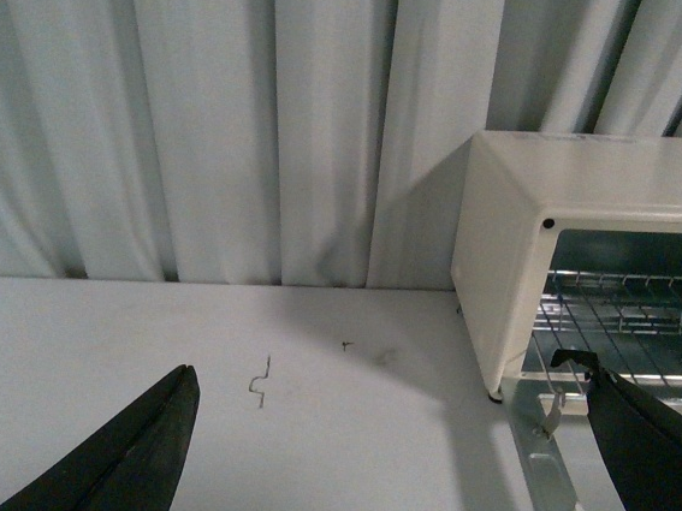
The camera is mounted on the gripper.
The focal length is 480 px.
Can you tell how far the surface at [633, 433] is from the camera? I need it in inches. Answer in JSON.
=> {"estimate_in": 3}
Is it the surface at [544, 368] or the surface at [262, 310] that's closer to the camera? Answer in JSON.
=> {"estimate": "surface at [544, 368]"}
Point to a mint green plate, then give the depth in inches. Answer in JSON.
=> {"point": null, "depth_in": null}
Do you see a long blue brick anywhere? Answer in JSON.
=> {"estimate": false}
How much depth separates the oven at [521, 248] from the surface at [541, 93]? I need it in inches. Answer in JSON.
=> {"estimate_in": 5}
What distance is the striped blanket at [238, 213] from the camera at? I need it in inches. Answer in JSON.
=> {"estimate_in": null}
